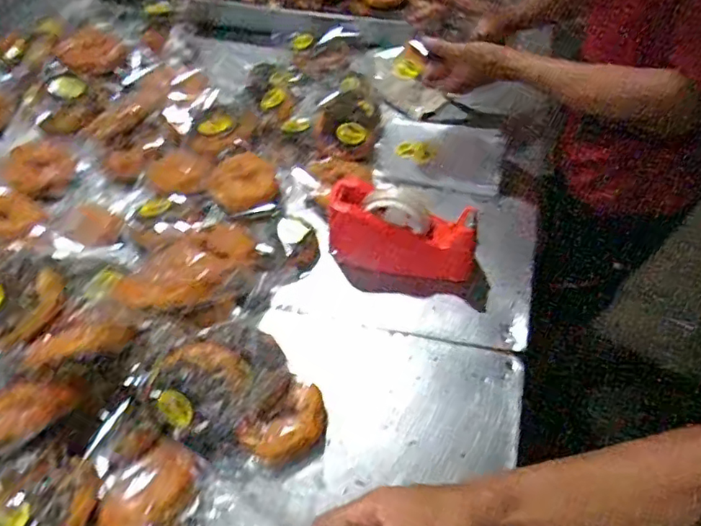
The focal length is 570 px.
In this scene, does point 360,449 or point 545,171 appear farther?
point 545,171

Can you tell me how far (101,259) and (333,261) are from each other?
282mm

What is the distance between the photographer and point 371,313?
0.778 m

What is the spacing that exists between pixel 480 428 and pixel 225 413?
28.5cm

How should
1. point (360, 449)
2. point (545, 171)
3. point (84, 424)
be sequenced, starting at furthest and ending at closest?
point (545, 171) > point (360, 449) > point (84, 424)

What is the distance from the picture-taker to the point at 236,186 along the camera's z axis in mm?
850

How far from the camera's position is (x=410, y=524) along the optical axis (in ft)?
1.329

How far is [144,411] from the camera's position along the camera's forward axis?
2.038ft

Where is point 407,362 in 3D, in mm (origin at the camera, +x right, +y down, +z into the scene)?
(75, 127, 728)

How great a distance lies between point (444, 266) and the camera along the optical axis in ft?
2.471

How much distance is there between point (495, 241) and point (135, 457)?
1.716 ft

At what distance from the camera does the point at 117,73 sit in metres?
1.032

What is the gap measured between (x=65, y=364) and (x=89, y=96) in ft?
1.824

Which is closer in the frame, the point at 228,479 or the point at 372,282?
the point at 228,479

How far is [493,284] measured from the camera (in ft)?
2.525

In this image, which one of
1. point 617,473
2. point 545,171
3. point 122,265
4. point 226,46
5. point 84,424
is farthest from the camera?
point 226,46

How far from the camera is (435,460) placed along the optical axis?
637 mm

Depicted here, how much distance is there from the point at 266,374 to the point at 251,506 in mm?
136

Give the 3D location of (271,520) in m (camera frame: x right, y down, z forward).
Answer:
(-0.079, 0.269, 0.620)

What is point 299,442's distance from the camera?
655 mm

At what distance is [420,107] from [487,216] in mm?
283

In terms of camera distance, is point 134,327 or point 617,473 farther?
point 134,327

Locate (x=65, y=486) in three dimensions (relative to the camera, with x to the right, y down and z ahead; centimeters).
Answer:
(-25.6, 20.4, 56.9)
